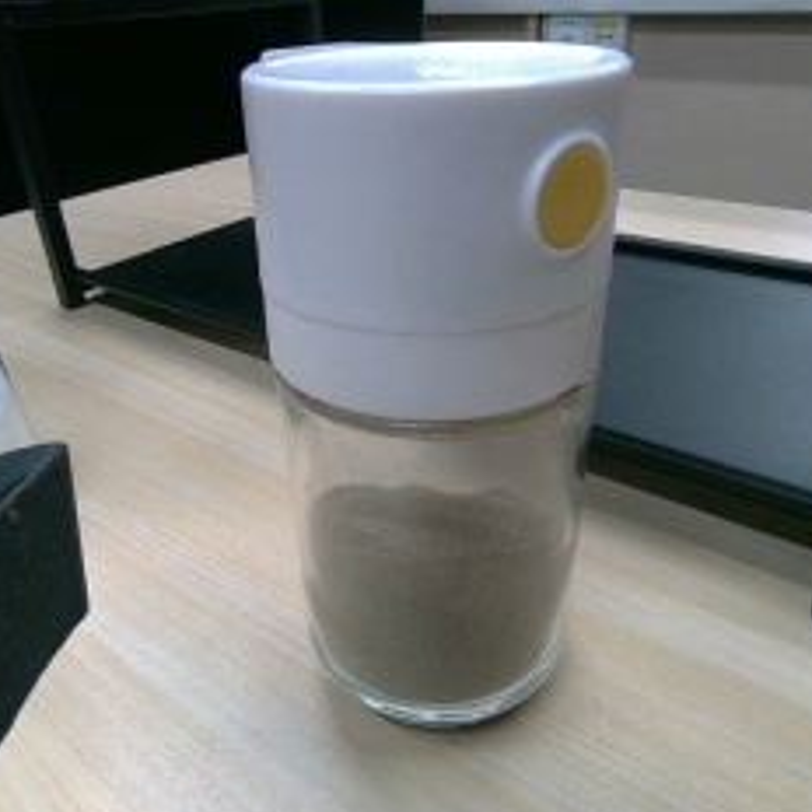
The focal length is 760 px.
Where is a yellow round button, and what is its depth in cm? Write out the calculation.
Pixel: (572, 190)
Endpoints: (572, 145), (572, 246)
Apparent size = 246 − 145 = 101 px
Physical size ≈ 1.4 cm
Depth = focal length × physical size / apparent size = 760 × 1.4 / 101 = 10.5 cm
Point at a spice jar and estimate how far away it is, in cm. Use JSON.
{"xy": [432, 145], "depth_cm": 10.1}
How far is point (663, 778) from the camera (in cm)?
15.4
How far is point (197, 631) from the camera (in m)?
0.199
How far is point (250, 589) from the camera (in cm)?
21.2
